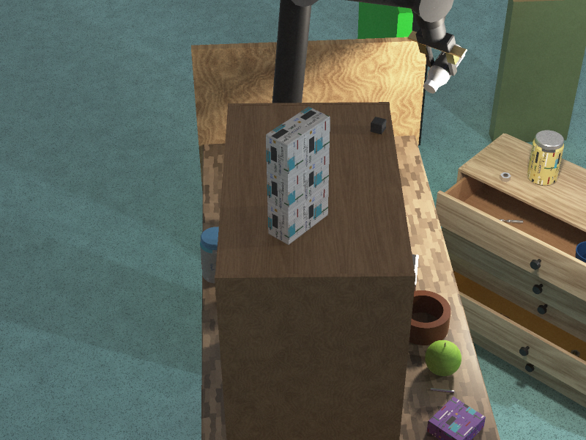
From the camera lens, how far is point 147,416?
2.94 metres

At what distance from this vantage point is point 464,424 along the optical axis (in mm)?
1773

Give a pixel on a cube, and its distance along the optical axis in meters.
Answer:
(378,125), 1.565 meters

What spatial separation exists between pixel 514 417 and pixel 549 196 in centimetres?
67.0

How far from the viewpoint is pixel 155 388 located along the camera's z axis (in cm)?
301.8

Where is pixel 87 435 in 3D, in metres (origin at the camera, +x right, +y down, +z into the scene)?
(-0.591, 0.618, 2.884)

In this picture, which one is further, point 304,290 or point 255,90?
point 255,90

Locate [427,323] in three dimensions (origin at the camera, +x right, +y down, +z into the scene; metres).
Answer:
(0.260, 0.200, 1.938)

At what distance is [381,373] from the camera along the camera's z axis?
1.44m

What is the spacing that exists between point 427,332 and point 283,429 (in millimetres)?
508

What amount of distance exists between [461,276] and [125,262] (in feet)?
3.77

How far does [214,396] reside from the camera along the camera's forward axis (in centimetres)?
186.3

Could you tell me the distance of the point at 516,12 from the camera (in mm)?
3617

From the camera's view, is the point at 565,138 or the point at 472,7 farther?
the point at 472,7

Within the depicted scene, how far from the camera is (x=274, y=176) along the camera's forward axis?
131.5 centimetres

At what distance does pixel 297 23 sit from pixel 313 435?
792 mm

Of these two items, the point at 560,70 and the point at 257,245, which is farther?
the point at 560,70

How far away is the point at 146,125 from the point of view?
161.28 inches
